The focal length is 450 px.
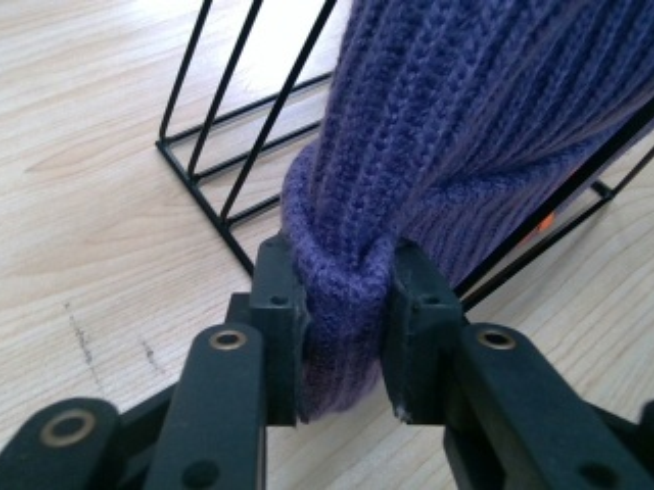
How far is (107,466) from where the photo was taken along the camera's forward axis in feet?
0.170

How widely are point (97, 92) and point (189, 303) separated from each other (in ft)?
0.480

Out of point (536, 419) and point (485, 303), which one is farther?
point (485, 303)

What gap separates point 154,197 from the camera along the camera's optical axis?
21.1 centimetres

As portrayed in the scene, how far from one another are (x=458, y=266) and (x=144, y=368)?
124 millimetres

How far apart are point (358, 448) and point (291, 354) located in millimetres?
109

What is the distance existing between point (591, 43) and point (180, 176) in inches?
7.06

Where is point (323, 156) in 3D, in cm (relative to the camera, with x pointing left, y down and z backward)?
(0.1, -1.6, -8.0)

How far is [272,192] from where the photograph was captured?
0.222 m

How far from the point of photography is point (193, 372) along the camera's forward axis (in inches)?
2.39

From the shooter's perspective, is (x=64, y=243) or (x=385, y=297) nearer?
(x=385, y=297)

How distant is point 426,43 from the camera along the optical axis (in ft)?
0.222

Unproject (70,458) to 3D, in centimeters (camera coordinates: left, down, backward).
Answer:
(3.0, 2.5, -4.9)

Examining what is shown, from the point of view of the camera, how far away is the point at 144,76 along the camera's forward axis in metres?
0.257

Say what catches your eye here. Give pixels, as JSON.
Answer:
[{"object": "knit", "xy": [471, 123]}]

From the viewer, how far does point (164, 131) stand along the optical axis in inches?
8.67

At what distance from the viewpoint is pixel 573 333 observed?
20.5cm

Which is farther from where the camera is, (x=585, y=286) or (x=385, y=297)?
(x=585, y=286)
